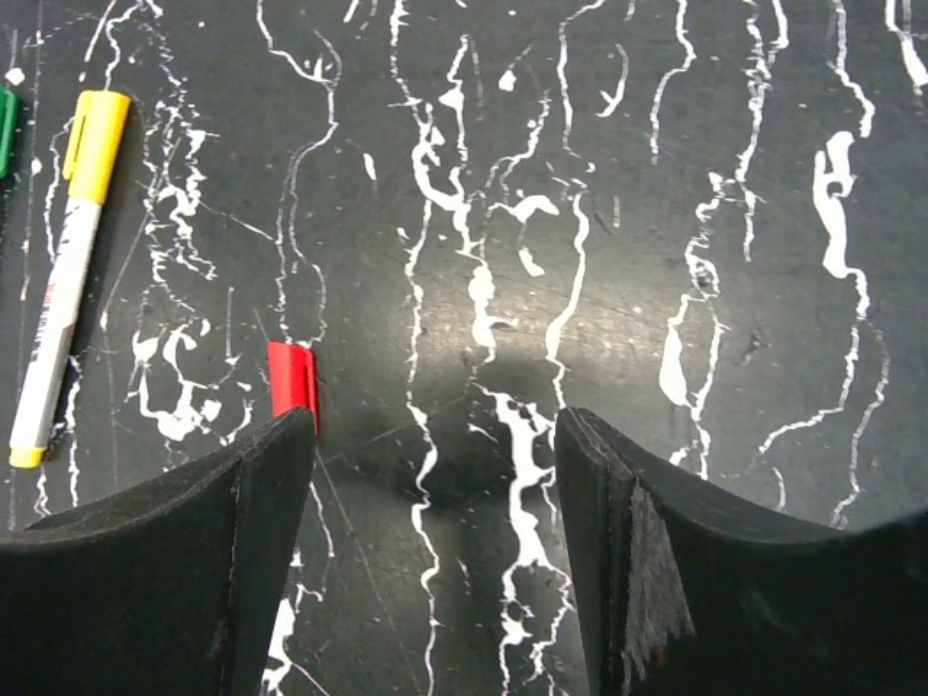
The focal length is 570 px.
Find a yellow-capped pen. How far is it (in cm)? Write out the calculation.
Location: (65, 247)
Edges: (16, 467), (105, 92)
Apparent size = sqrt((105 - 16)**2 + (467 - 92)**2) = 385 px
Real size ~ 13.9 cm
Depth = focal length * real size / apparent size = 570 * 13.9 / 385 = 20.6 cm
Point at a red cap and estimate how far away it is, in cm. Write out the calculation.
Location: (292, 380)
Edges: (272, 389), (317, 386)
Apparent size = sqrt((317 - 272)**2 + (389 - 386)**2) = 45 px
Real size ~ 1.5 cm
Depth = focal length * real size / apparent size = 570 * 1.5 / 45 = 19.0 cm
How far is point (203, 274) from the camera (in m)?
0.211
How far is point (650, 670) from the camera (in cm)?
8.1
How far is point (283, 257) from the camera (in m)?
0.210
